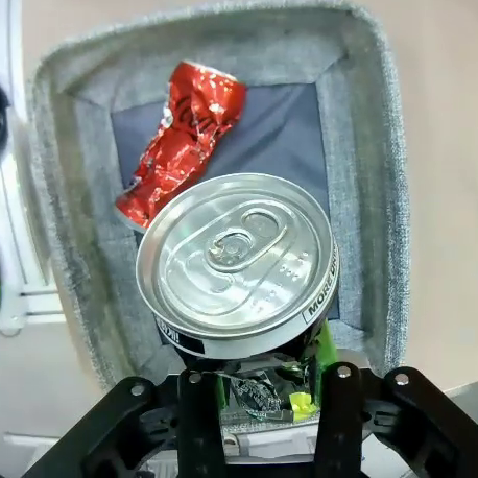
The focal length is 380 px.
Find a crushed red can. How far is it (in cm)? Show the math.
Location: (206, 101)
Opposite edges: (147, 225), (217, 70)
Span in pixels = √((217 − 147)² + (225 − 70)²) = 170 px
Real span ≈ 11.1 cm
Distance from the camera = focal length × real span ÷ span in pixels = 380 × 11.1 ÷ 170 = 24.8 cm
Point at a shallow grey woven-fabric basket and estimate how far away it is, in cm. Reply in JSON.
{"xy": [328, 44], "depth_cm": 25.1}
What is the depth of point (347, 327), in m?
0.320
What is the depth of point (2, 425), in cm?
125.4
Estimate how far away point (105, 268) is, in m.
0.287
